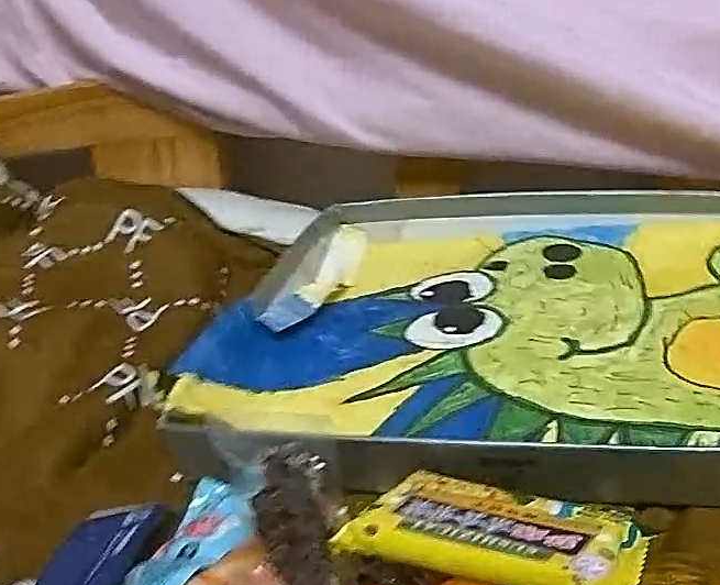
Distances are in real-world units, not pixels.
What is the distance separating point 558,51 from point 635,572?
36.2 centimetres

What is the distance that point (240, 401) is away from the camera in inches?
16.52

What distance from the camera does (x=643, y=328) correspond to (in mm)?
427

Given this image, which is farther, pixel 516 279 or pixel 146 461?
pixel 516 279

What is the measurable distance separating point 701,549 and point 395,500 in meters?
0.121

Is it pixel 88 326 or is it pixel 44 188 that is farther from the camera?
pixel 44 188

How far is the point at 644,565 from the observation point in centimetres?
26.2

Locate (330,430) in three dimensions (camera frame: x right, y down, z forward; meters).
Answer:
(-0.015, 0.068, 0.406)

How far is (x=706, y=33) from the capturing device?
0.494m

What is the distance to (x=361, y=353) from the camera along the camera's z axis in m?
0.466

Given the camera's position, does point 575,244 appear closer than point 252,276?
Yes

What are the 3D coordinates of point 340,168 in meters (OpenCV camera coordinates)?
(-0.016, -0.096, 0.629)

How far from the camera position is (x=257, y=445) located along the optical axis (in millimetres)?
361

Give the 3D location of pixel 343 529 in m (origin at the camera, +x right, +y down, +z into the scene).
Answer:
(-0.006, 0.086, 0.291)

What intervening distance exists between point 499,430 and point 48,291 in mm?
307

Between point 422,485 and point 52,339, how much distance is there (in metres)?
0.264

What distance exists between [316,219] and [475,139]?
0.121 m

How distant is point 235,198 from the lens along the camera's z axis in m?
0.615

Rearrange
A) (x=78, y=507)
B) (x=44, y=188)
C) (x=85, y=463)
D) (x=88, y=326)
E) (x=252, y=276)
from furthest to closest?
(x=44, y=188), (x=252, y=276), (x=88, y=326), (x=85, y=463), (x=78, y=507)

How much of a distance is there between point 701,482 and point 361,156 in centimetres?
39.3

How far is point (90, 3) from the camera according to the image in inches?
25.12

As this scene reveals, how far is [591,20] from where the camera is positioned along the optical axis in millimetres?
512

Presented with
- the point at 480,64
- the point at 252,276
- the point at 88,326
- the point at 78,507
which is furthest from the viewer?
the point at 252,276
